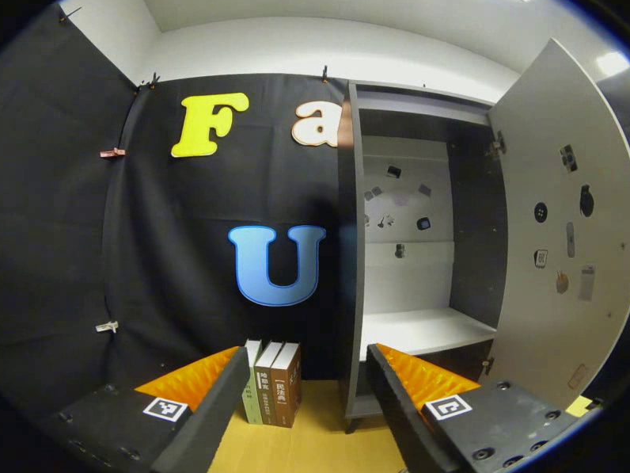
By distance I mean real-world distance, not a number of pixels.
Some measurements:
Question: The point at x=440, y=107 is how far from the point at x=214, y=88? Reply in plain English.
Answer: Just about 85.9 centimeters.

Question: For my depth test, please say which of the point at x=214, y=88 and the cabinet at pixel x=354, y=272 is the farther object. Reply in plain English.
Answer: I'd go with the point at x=214, y=88.

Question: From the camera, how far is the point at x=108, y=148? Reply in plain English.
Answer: Approximately 64.3 centimeters.

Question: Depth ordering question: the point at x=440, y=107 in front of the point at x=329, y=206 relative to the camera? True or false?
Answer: True

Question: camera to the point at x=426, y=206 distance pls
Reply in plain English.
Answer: Depth: 75.2 centimeters.

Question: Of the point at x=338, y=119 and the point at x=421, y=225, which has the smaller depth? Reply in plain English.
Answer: I'd say the point at x=421, y=225.

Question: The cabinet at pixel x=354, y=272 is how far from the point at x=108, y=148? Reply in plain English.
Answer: Around 95.9 centimeters.

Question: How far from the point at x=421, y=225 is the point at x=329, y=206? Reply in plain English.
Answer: It's about 31.7 centimeters.

